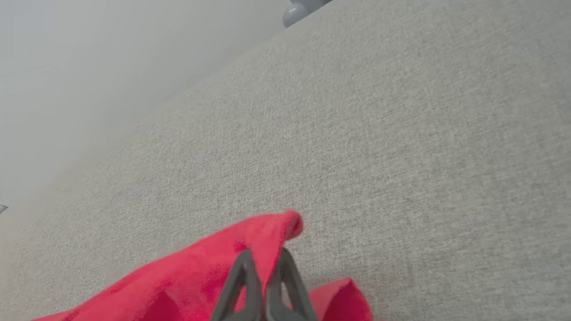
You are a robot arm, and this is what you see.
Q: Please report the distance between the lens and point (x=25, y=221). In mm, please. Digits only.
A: 446
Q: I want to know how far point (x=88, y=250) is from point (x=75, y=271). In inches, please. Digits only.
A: 0.8
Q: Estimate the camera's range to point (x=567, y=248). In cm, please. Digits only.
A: 12.7
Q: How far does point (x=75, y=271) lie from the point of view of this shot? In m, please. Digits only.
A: 0.293
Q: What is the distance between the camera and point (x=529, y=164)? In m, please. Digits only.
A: 0.150
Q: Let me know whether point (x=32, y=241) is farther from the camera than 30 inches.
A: nope
